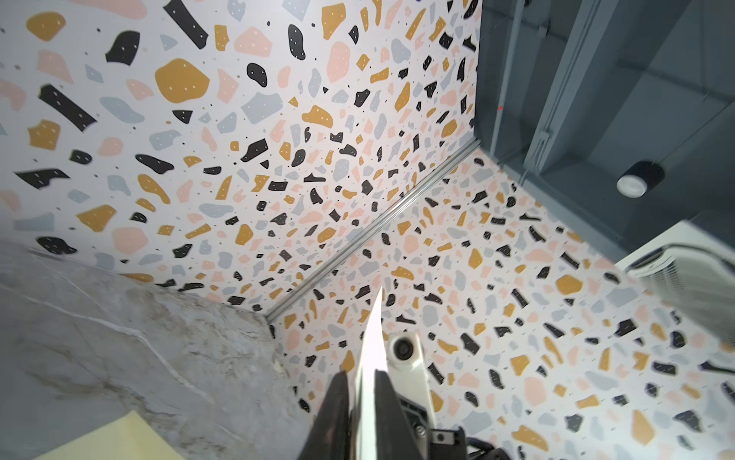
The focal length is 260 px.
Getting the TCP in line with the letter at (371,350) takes 0.5 cm right and 0.1 cm up.
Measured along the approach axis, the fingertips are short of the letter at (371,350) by 1.7 cm.
